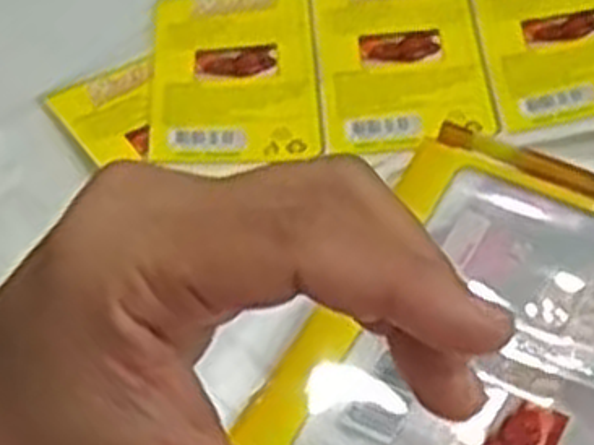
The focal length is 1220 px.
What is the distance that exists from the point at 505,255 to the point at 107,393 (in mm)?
306

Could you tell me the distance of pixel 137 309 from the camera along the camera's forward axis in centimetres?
21.4

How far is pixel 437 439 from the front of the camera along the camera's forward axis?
44.0cm

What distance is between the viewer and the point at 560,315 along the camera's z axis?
479mm

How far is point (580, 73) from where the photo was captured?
60.4cm

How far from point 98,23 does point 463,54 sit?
195 mm

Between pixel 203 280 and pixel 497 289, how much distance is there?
29.5 cm

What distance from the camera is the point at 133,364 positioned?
0.22 metres

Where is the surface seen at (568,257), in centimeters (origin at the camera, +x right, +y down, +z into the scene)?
(11.2, 1.4, 49.7)

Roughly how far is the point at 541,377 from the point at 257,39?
272 mm

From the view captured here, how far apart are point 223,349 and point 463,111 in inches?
7.11

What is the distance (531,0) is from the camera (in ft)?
2.13

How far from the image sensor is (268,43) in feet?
2.13

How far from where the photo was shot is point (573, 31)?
630mm

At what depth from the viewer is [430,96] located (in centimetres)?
61.2

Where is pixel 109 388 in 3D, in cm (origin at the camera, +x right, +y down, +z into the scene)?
(-3.3, 2.9, 21.6)

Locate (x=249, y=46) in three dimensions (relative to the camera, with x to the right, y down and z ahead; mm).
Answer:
(-24, -91, 649)
